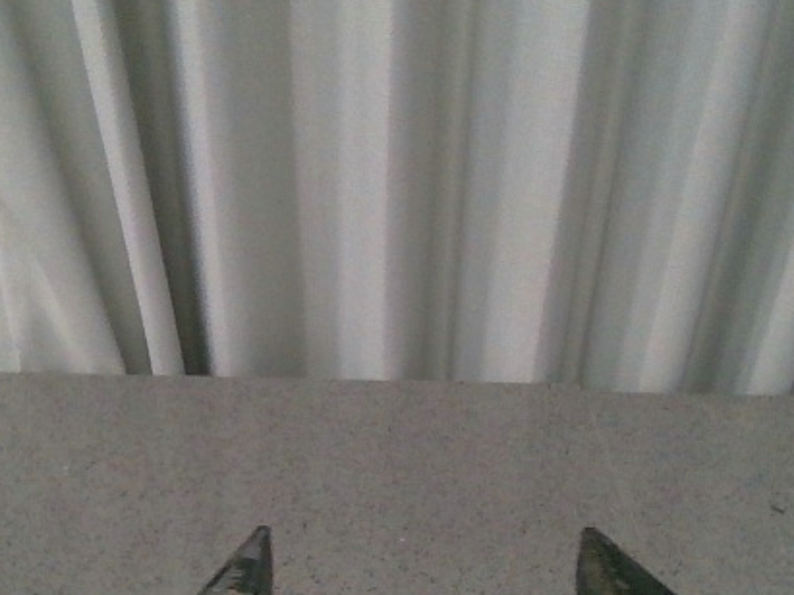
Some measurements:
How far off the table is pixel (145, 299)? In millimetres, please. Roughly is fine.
74

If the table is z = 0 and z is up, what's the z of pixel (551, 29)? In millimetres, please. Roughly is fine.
292

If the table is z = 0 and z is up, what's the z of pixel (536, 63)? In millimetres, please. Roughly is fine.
268

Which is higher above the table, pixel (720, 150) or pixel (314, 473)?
pixel (720, 150)

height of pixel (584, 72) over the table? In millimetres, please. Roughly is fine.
263

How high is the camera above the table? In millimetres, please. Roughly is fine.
355

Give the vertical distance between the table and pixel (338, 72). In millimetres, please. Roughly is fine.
257

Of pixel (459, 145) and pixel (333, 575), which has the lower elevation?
pixel (333, 575)

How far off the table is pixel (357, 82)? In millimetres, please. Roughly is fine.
253

